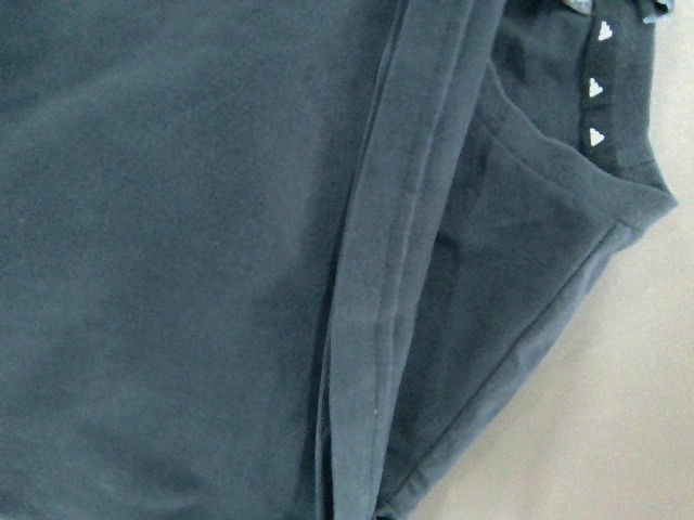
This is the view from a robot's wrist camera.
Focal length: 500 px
distance from the spot at 197,130 to the spot at 336,193 (cm): 5.0
estimated depth of the spot at 305,407 (cm): 17.6
depth at the spot at 545,133 (cm): 18.5
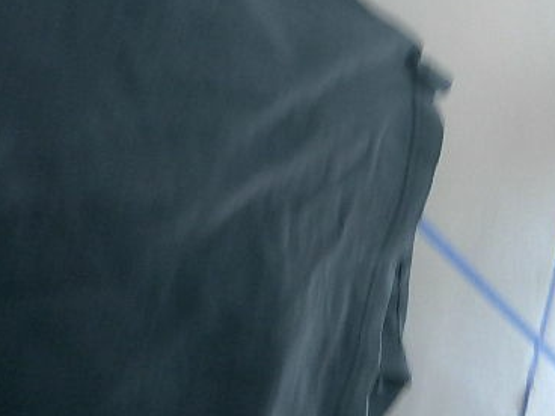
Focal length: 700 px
distance from the spot at 484,0 to the spot at 216,116 (cm): 31.1
estimated depth of the spot at 484,0 (cm): 57.0
depth at the spot at 216,116 (cm): 36.5
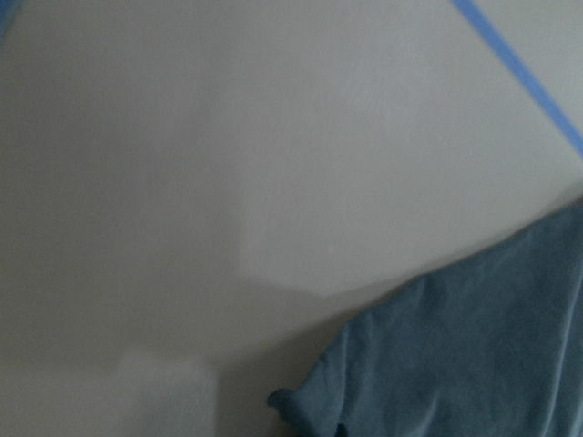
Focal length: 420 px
distance from the spot at 163,392 to the spot at 311,15 (cm): 16.3
estimated depth of the spot at 40,411 (cm): 14.4
depth at the spot at 312,55 (cm): 17.8
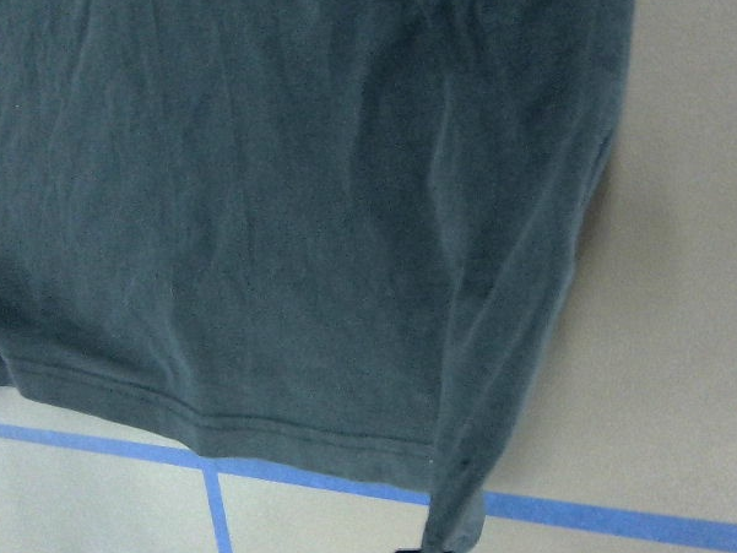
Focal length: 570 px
distance from the spot at 126,28 to the spot at 394,334 (cm): 18.0
estimated depth of the spot at 364,247 (cm): 21.7
depth at the spot at 98,283 (cm): 29.6
